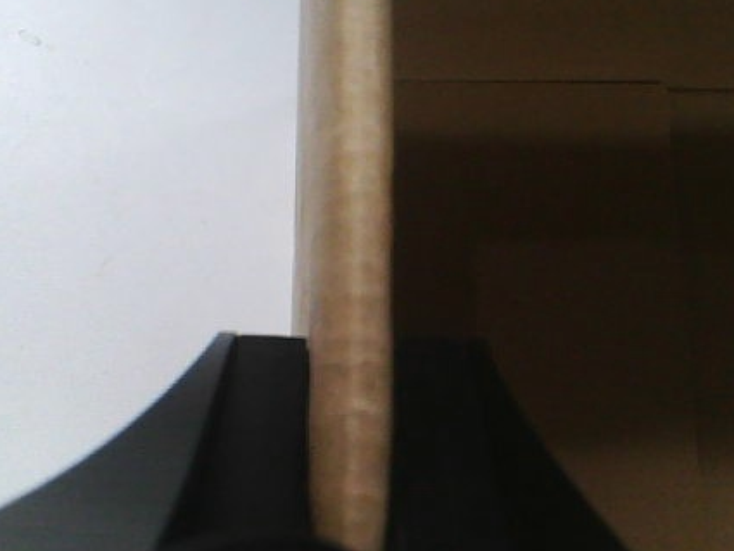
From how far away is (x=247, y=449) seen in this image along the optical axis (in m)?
0.092

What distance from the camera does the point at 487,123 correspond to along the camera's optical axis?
0.358 meters

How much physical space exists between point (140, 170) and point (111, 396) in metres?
0.096

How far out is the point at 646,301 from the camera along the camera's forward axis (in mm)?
351

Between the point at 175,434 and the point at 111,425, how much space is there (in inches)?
10.70

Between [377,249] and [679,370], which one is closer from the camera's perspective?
[377,249]

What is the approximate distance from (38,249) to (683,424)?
26.8 centimetres

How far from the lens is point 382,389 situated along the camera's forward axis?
92mm

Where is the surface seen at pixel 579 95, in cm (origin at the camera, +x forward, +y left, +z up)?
(36.9, -9.2, 7.8)

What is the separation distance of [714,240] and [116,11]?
27.5cm

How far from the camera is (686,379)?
1.141ft

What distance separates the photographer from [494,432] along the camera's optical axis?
0.097m

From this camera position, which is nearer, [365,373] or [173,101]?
[365,373]

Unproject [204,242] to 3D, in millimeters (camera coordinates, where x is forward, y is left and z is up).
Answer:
(361, 69, 14)

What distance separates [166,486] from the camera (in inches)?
3.08

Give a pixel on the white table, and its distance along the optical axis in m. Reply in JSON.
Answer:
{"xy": [25, 147], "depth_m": 0.360}

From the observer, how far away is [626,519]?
0.333 m
